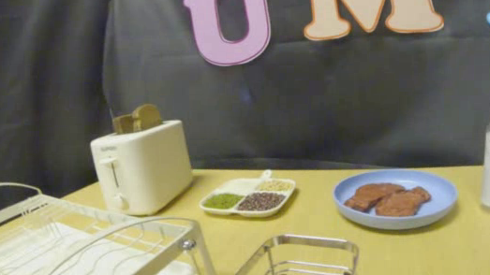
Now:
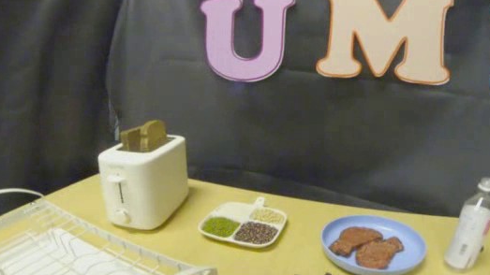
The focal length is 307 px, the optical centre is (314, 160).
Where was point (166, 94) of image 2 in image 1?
[163, 90]
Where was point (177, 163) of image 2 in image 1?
[175, 145]
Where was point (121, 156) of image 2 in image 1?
[113, 139]
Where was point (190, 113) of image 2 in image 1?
[190, 106]
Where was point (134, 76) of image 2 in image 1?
[130, 79]
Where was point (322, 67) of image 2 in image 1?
[311, 32]
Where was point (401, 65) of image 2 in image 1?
[391, 16]
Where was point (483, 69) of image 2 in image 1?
[476, 9]
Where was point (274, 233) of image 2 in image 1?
[282, 199]
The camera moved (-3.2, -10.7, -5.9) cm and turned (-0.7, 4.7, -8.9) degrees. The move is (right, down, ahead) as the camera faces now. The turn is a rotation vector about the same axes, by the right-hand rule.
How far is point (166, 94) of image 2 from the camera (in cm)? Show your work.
Match in image 1: (163, 90)
Lens distortion: too large to triangulate
Depth ≈ 96.4 cm
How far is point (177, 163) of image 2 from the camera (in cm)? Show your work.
Match in image 1: (175, 145)
Lens distortion: too large to triangulate
Depth ≈ 65.4 cm
